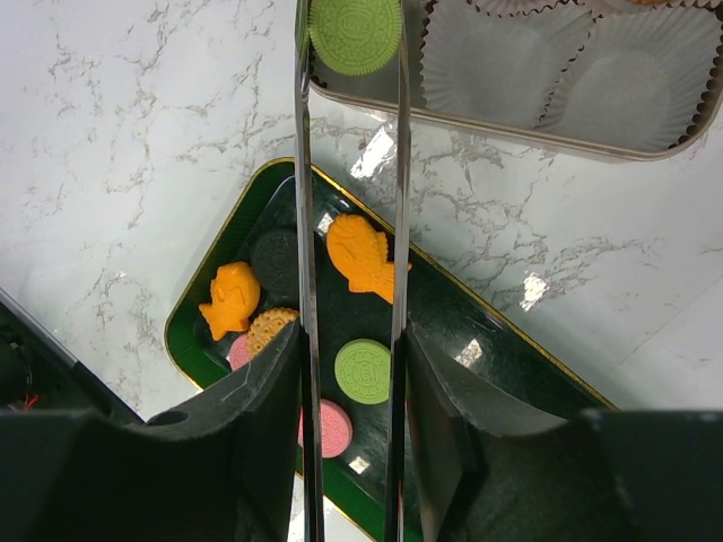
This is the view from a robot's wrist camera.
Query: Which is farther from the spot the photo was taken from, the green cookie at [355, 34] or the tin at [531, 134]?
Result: tin
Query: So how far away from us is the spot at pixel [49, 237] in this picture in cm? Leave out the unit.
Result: 36.0
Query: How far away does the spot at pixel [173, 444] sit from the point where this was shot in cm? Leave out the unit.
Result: 4.3
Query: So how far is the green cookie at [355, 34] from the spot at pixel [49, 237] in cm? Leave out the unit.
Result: 33.0
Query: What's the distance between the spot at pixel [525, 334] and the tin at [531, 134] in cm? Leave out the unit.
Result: 11.0
